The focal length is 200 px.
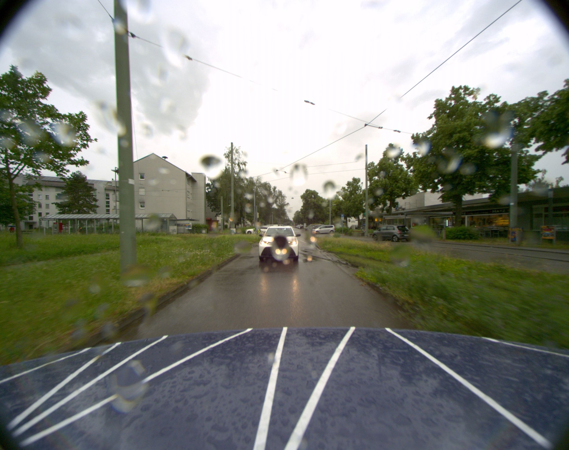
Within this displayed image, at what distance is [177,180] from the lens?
37669mm

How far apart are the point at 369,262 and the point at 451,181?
14274 mm

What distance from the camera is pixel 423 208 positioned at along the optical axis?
28504mm

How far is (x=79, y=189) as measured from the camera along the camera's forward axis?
5528cm

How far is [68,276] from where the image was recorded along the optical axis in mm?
4845

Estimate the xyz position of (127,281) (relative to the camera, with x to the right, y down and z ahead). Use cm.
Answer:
(-382, 131, 483)

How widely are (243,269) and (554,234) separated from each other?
23688 mm

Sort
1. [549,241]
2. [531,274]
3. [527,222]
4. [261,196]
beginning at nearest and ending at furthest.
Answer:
[531,274], [549,241], [527,222], [261,196]

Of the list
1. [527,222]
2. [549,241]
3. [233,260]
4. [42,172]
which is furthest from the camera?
[527,222]

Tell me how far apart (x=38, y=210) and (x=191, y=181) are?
23.8 m

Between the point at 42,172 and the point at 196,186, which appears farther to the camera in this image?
the point at 196,186

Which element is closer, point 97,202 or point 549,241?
point 549,241

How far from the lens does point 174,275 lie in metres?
5.77

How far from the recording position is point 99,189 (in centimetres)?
6401

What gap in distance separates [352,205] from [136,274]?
4180 cm

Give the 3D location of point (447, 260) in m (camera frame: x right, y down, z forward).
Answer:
(6.31, 1.31, 7.81)

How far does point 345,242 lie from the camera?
13149 millimetres

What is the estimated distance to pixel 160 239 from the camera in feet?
56.6

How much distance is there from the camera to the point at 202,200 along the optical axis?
44242 millimetres

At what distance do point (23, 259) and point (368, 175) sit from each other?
93.2ft

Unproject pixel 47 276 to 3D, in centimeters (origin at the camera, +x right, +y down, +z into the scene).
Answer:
(-577, 121, 485)

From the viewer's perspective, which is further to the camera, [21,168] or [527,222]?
[527,222]

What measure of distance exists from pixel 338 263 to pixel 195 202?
42392 millimetres
